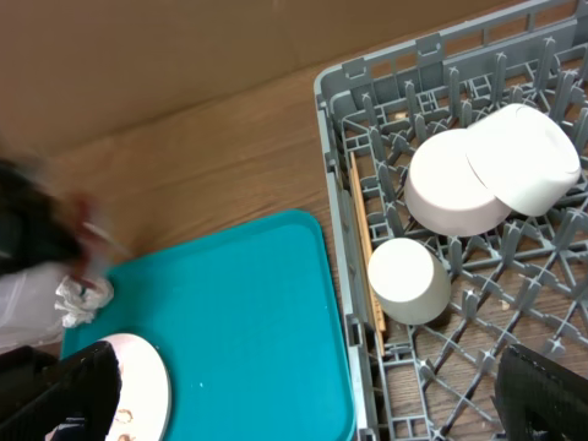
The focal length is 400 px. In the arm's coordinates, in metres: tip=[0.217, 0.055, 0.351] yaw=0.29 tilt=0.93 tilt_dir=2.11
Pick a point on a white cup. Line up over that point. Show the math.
White cup: at (406, 273)
Where the gripper would land: (419, 405)
Error right in the image ≈ 0.010 m, after correcting for the viewing angle (in raw pixels, the point is left of the landing spot)
Error up in the image ≈ 0.099 m
Image right, in the arm's axes = (cos(yaw), sin(yaw)) = (cos(0.29), sin(0.29)) = (0.958, 0.286)
Image up, in the arm's axes = (-sin(yaw), cos(yaw)) = (-0.286, 0.958)
Move = error right · image right + error up · image up = 0.010 · (0.958, 0.286) + 0.099 · (-0.286, 0.958) = (-0.019, 0.098) m
New position = tip + move = (0.217, 0.055) + (-0.019, 0.098) = (0.198, 0.153) m
Length of the move = √((-0.019)² + 0.098²) = 0.100 m
Lined up to begin with (within 0.02 m)? 0.100 ≥ 0.02, so no
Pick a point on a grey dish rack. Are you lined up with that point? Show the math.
Grey dish rack: at (539, 304)
Where the gripper would land: (419, 405)
Error right in the image ≈ 0.131 m
Error up in the image ≈ 0.093 m
Image right, in the arm's axes = (cos(yaw), sin(yaw)) = (cos(0.29), sin(0.29)) = (0.958, 0.286)
Image up, in the arm's axes = (-sin(yaw), cos(yaw)) = (-0.286, 0.958)
Move = error right · image right + error up · image up = 0.131 · (0.958, 0.286) + 0.093 · (-0.286, 0.958) = (0.099, 0.127) m
New position = tip + move = (0.217, 0.055) + (0.099, 0.127) = (0.316, 0.182) m
Length of the move = √(0.099² + 0.127²) = 0.161 m
Lined up (within 0.02 m)? 0.161 ≥ 0.02, so no
